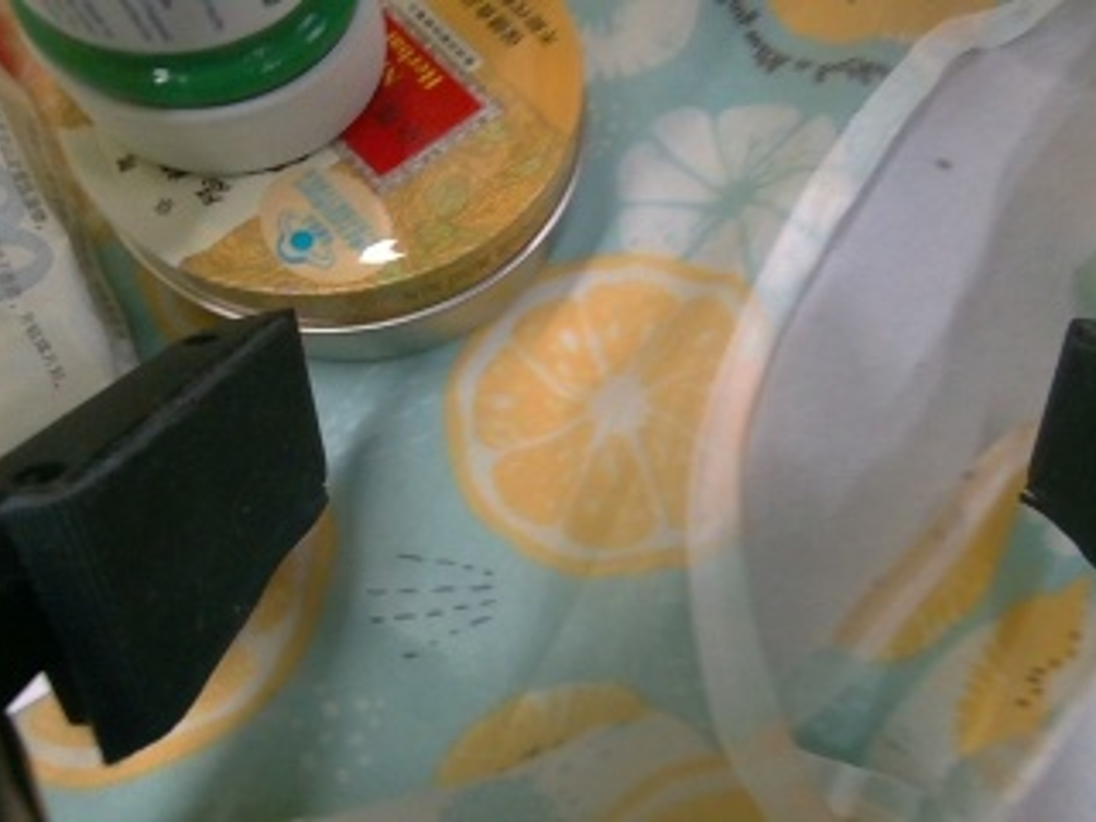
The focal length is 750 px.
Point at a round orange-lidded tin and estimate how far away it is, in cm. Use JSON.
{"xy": [388, 234], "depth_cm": 9.5}
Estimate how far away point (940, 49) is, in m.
0.140
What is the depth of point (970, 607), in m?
0.108
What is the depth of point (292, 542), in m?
0.080
